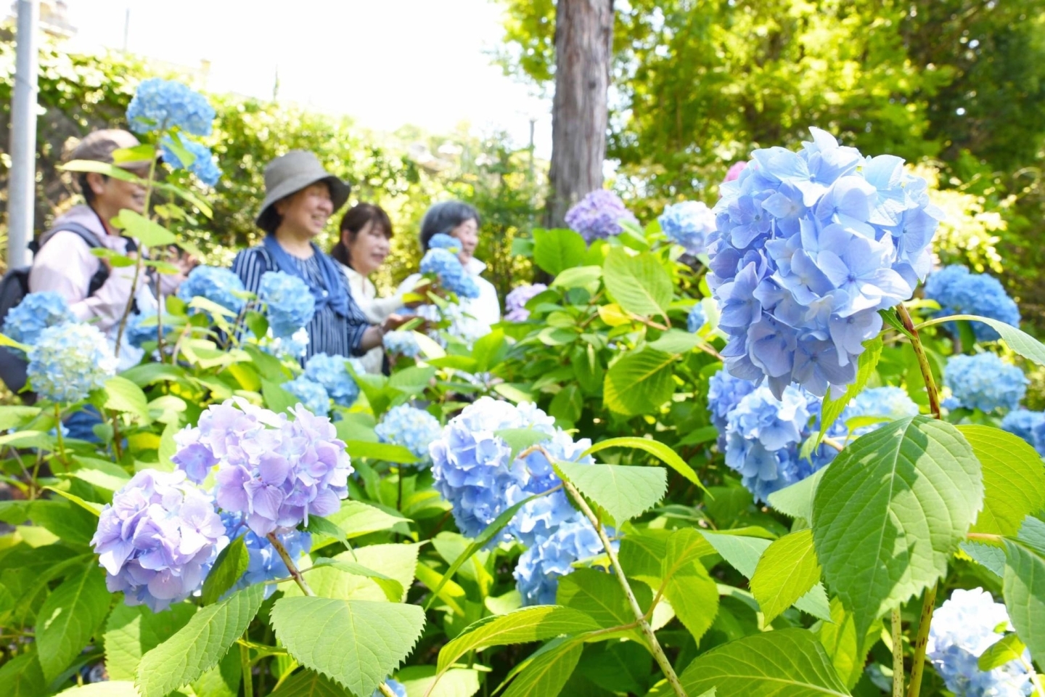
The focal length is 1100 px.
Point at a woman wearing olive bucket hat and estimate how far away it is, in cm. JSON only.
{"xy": [303, 257], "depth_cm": 343.5}
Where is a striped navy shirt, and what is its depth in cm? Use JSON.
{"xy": [324, 319], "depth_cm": 329.7}
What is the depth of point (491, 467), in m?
1.696
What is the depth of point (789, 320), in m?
1.352
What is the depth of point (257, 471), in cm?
147.5
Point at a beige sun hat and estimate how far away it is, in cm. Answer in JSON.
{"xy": [297, 180], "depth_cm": 340.1}
